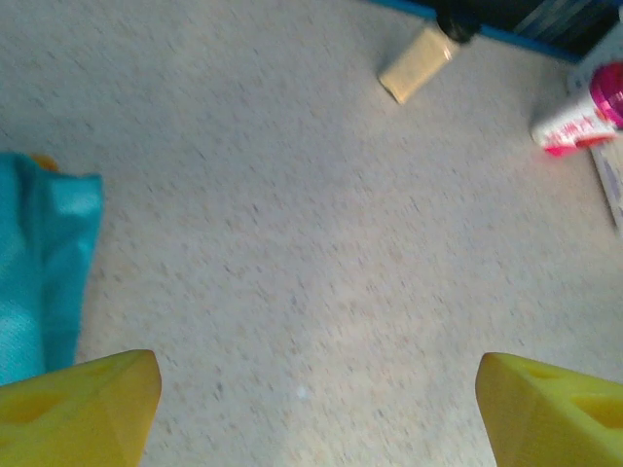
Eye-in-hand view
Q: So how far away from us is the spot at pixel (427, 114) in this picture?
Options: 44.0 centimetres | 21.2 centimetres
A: 44.0 centimetres
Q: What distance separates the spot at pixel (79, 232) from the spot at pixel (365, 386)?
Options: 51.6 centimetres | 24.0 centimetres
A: 24.0 centimetres
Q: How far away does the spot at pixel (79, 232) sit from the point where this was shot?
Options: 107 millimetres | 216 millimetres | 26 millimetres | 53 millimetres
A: 216 millimetres
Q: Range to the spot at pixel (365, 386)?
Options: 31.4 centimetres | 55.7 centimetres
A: 31.4 centimetres
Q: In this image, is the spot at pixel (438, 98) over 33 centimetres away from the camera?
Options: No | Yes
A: Yes
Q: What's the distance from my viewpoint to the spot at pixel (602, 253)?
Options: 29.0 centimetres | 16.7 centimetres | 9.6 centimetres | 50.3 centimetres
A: 50.3 centimetres
